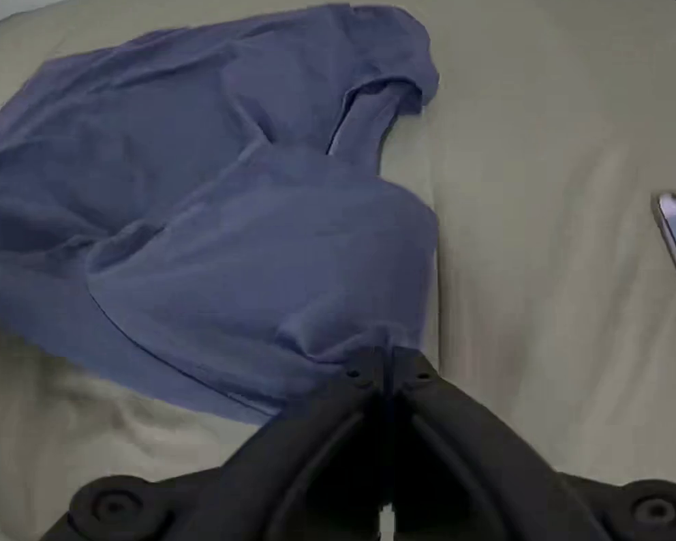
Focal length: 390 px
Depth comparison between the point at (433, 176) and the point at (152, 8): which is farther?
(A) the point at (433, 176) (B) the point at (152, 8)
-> B
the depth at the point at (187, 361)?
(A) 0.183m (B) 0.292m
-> A
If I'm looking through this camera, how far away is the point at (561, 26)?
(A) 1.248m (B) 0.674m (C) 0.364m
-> C
